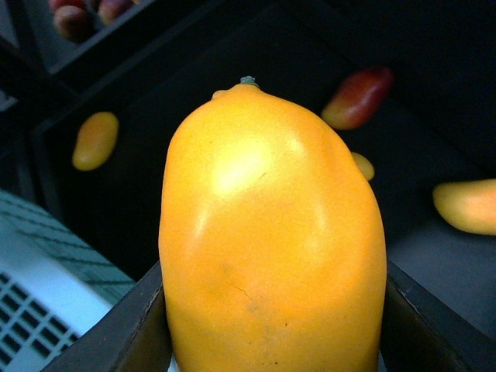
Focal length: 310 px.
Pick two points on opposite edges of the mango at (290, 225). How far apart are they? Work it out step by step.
True size ≈ 5.4 cm
Edges: (160, 225), (382, 225)
Size in the image = 382 − 160 = 222 px
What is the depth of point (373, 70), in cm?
47.7
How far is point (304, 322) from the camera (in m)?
0.063
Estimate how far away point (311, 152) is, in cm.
7.0
